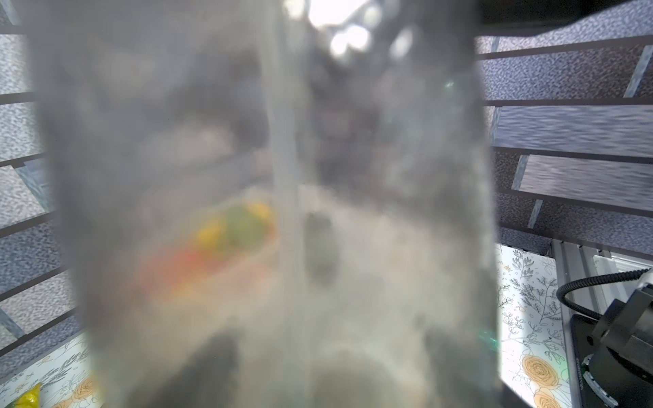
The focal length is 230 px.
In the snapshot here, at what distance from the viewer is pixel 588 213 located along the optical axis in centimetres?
47.7

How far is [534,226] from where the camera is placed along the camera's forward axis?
54.2cm

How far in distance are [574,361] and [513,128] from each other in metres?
0.400

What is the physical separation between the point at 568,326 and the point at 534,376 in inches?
4.64

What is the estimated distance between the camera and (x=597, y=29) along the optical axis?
376 millimetres

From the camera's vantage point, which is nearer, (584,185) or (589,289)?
(589,289)

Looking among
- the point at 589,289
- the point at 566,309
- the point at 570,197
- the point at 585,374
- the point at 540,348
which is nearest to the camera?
the point at 585,374

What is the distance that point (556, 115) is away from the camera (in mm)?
445

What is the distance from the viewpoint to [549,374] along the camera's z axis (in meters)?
0.308

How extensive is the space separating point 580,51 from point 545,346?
0.464 meters

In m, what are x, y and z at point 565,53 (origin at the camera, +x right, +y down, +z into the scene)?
(0.418, -0.249, 0.406)

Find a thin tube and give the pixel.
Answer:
(284, 141)

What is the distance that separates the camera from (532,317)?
37.6 cm

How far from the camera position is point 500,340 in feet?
1.153

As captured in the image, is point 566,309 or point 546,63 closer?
point 566,309

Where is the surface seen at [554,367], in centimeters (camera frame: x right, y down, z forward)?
(30.9, 21.3, 31.5)

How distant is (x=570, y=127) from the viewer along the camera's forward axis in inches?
17.34

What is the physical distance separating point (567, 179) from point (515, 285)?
24.3 cm
